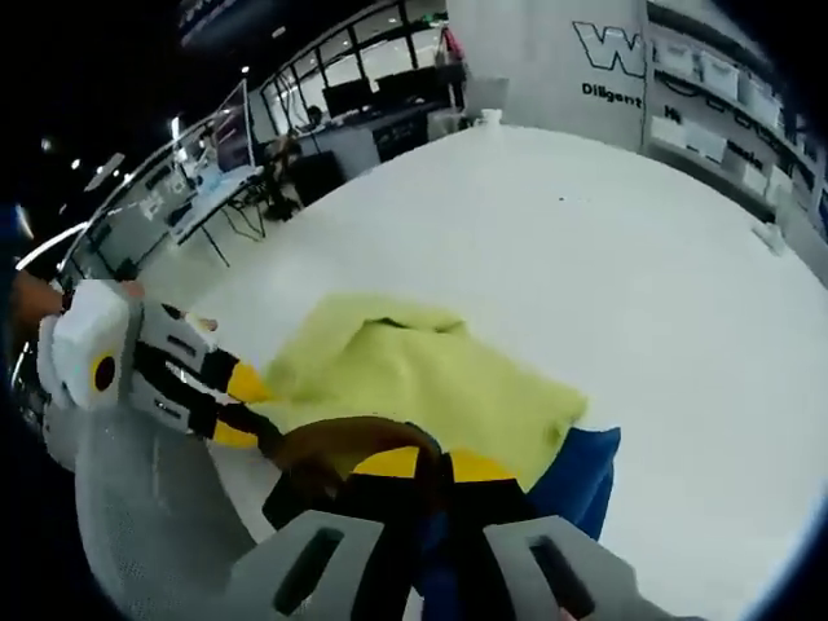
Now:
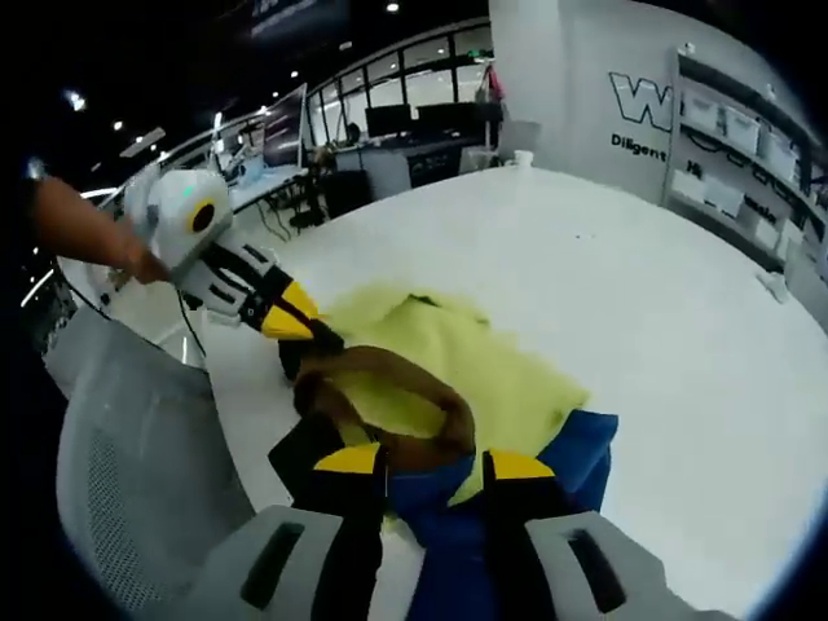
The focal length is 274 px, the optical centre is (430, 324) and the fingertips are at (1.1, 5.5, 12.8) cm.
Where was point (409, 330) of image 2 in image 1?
[374, 359]
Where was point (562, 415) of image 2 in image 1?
[559, 434]
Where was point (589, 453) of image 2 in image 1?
[590, 474]
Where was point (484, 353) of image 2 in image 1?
[463, 371]
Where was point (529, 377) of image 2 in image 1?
[518, 392]
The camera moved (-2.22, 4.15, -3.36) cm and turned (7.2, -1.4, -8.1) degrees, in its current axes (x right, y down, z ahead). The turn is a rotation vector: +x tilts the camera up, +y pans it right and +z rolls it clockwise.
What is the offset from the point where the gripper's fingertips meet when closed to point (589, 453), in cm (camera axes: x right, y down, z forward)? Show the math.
Match in image 1: (590, 474)
Lens distortion: too large to triangulate
Depth ~ 14.7 cm
Right of the camera ~ 10.7 cm
Down from the camera ~ 8.7 cm
Offset = (right, down, depth) - fingertips = (10.7, 8.7, 14.7) - (1.1, 5.5, 12.8) = (9.6, 3.2, 1.9) cm
Would the fingertips close on that exact spot? no
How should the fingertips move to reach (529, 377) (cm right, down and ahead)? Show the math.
Match in image 1: (518, 392)
Lens distortion: small
With the camera's turn undone = (518, 392) rotated by (-7.2, 1.4, 8.1) degrees = (516, 444)
Shift in y = 444 - 377 = 67 px
Pixels from centre = 444 - 324 = 120 px
Depth = (focal length * move down - pixels from centre * move ahead) / shift = (274 * 4.15 - 120 * (-3.36)) / 67 = (1137.1 - (-403.2)) / 67 = 1540.3 / 67 = 23.0 cm
Right of the camera ~ 8.9 cm
Down from the camera ~ 4.7 cm
Offset = (right, down, depth) - fingertips = (8.9, 4.7, 23.0) - (1.1, 5.5, 12.8) = (7.8, -0.8, 10.2) cm
Would the fingertips close on that exact spot? no
